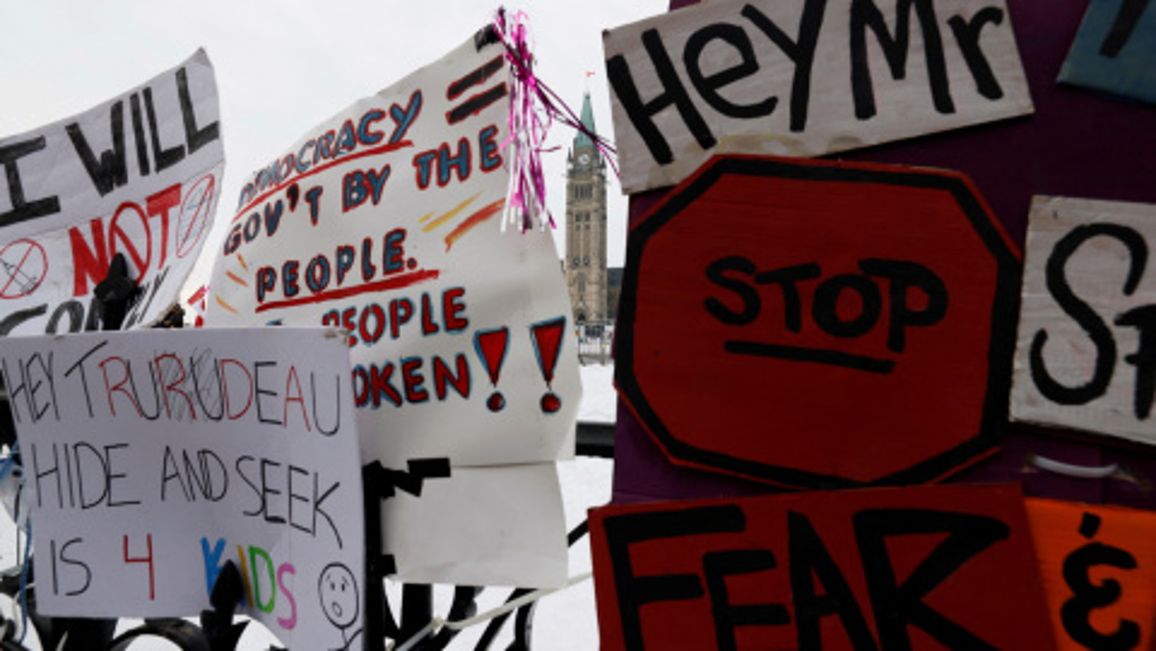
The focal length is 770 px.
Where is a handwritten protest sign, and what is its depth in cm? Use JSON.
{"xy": [422, 290], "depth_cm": 101.6}
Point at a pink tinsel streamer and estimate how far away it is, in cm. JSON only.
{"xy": [531, 126], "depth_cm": 98.4}
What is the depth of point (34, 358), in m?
1.210
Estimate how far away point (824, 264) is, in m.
0.751
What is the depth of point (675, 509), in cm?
80.3
